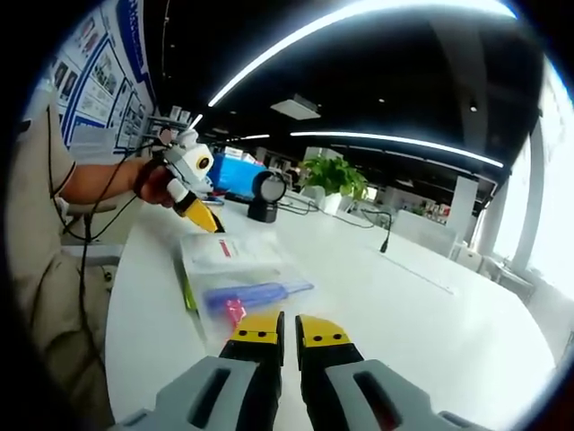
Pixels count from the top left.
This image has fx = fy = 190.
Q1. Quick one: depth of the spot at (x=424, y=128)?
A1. Somewhere near 2.710 m.

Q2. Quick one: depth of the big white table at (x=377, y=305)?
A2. Somewhere near 0.233 m.

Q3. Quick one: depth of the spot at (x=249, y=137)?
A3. Somewhere near 5.370 m.

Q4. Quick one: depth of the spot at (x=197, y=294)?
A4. Somewhere near 0.150 m.

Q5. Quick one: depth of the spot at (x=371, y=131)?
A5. Somewhere near 3.839 m.

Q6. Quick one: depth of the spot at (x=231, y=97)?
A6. Somewhere near 3.993 m.

